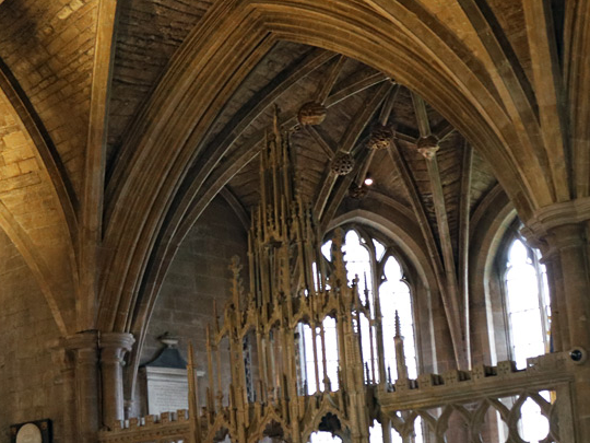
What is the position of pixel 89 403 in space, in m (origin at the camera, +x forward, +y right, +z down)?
(13.84, -2.62, 2.30)

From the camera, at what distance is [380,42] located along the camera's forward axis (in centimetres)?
1184

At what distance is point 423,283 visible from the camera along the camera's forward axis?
62.4 feet

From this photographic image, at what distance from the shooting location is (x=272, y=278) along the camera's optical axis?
1201 cm

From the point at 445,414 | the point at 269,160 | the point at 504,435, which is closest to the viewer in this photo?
the point at 445,414

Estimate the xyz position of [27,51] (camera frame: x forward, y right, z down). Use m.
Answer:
(13.32, -3.23, -2.05)

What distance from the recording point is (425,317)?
18911 mm

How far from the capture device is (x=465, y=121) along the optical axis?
11.3m

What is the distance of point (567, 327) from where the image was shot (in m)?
9.96

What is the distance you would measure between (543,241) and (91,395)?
6.30 meters

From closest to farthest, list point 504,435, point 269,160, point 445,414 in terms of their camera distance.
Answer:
point 445,414 < point 269,160 < point 504,435

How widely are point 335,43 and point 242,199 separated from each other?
18.3ft

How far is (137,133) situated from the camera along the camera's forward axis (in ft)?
46.1

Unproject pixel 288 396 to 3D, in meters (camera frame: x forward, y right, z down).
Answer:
(11.43, -0.06, 1.82)

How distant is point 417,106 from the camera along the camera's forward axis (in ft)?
48.7

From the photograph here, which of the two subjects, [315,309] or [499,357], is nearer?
[315,309]

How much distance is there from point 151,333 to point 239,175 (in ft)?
9.89

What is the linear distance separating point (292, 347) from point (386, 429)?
136 centimetres

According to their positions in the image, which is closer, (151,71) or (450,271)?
(151,71)

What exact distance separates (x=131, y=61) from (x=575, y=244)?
239 inches

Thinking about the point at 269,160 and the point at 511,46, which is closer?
the point at 511,46

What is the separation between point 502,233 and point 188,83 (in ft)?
22.5

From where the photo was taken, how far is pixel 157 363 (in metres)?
15.5
